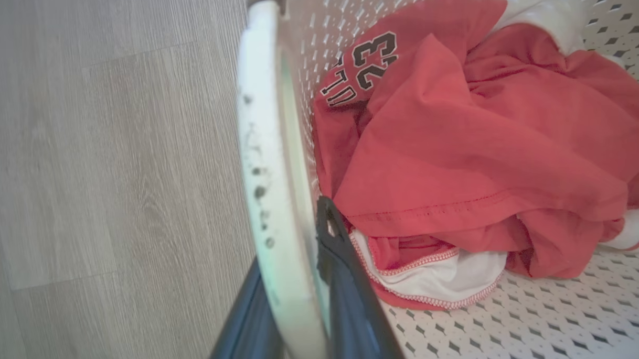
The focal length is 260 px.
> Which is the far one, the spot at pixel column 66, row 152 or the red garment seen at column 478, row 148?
the spot at pixel column 66, row 152
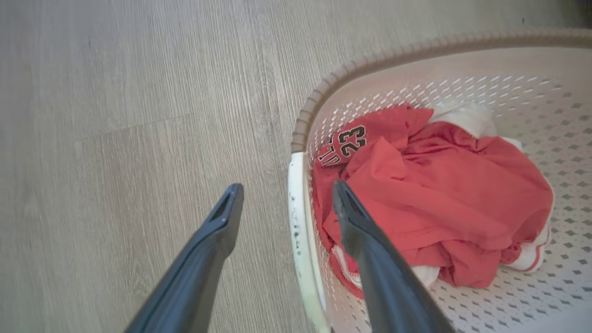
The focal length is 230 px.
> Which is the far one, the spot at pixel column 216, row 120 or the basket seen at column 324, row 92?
the spot at pixel column 216, row 120
